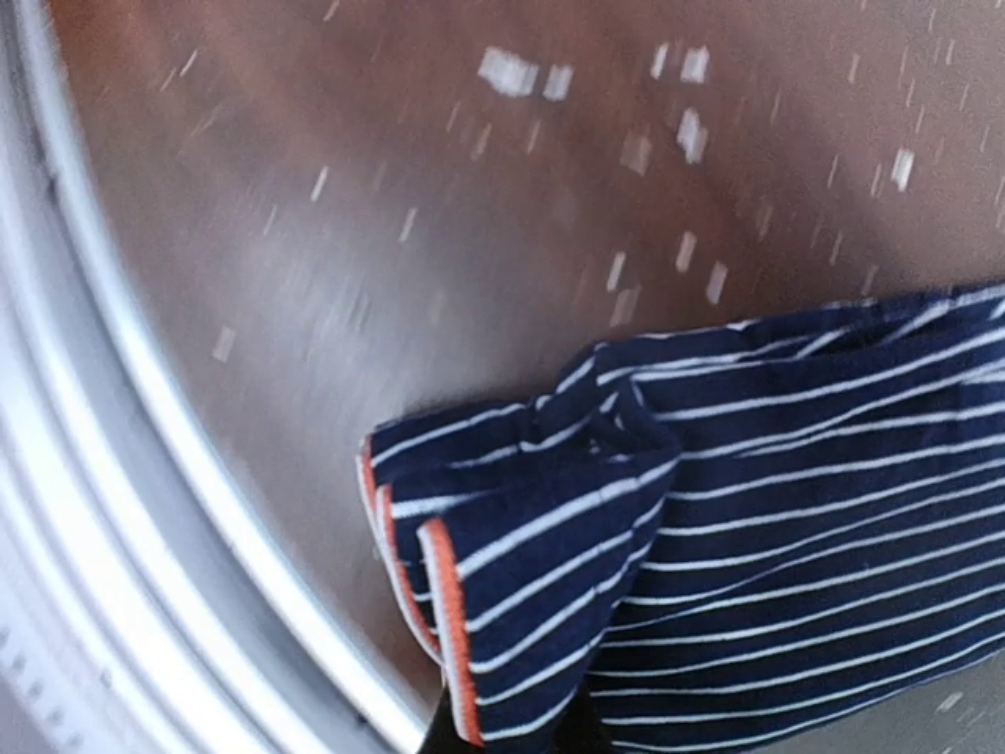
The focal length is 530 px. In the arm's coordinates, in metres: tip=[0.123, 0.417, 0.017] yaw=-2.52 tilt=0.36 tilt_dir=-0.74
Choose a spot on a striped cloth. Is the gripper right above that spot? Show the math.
Striped cloth: pixel (738, 533)
Where the gripper would land: (520, 638)
Error right in the picture ≈ 0.039 m
Error up in the picture ≈ 0.026 m
Picture right, in the arm's axes = (cos(yaw), sin(yaw)) = (cos(-2.52), sin(-2.52)) = (-0.813, -0.582)
Picture up, in the arm's axes = (-sin(yaw), cos(yaw)) = (0.582, -0.813)
Move = error right × picture right + error up × picture up = 0.039 × (-0.813, -0.582) + 0.026 × (0.582, -0.813) = (-0.017, -0.044) m
Target = tip + move = (0.123, 0.417) + (-0.017, -0.044) = (0.106, 0.373) m
Length of the move = √((-0.017)² + (-0.044)²) = 0.047 m
Lined up (within 0.02 m)? 0.047 ≥ 0.02, so no
